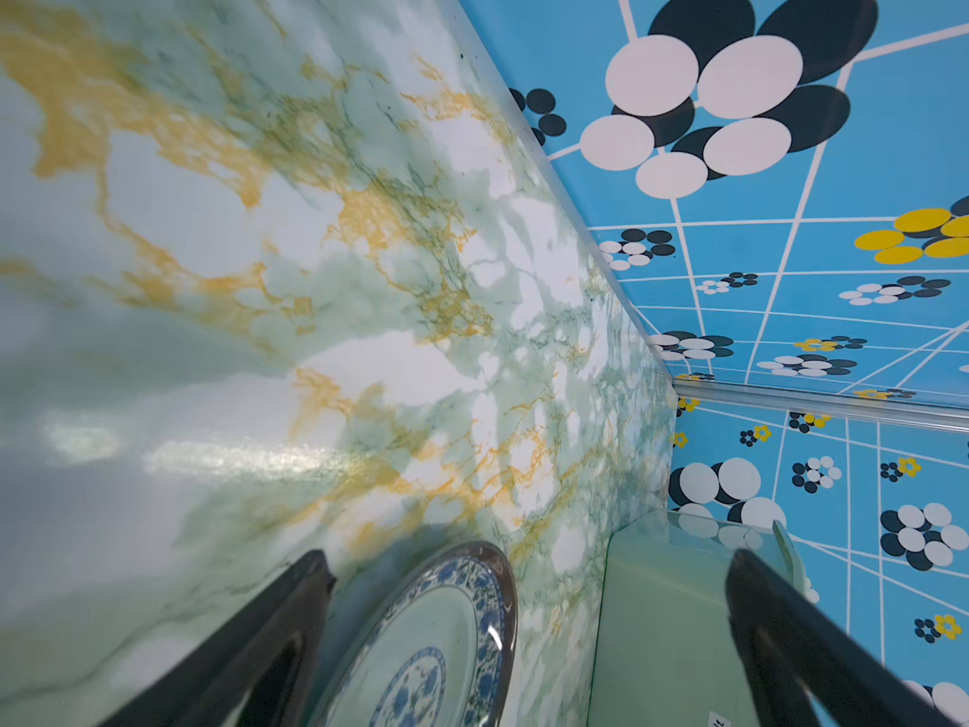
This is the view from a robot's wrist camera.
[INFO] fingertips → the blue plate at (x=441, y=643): 16 cm
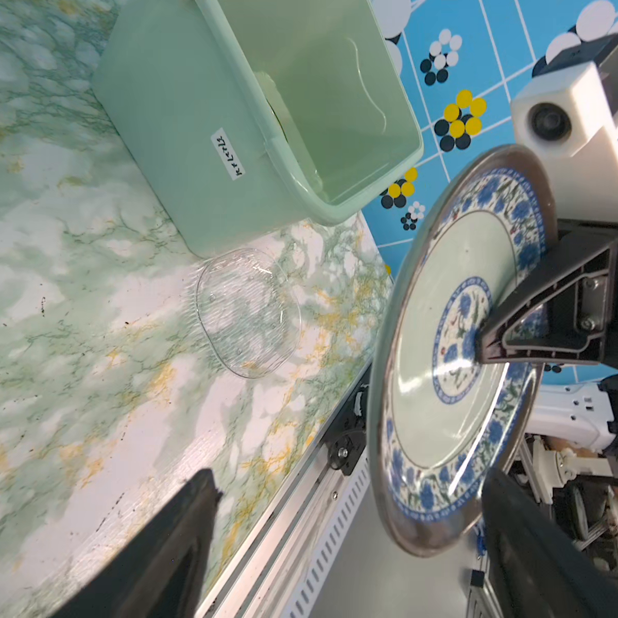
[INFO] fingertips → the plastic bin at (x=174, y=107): 32 cm
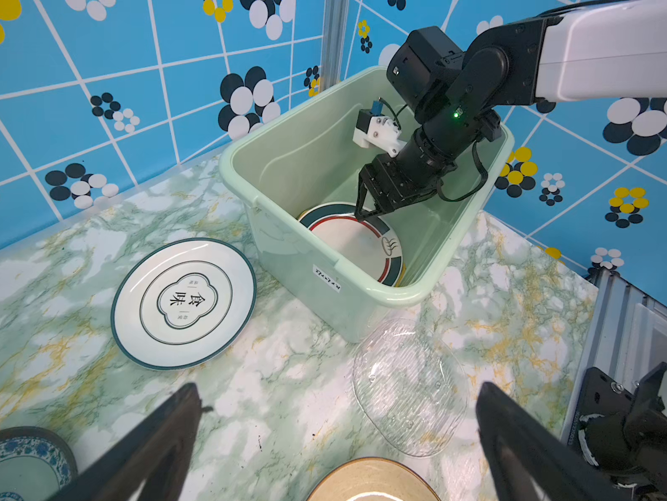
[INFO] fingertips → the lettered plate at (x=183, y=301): 38 cm
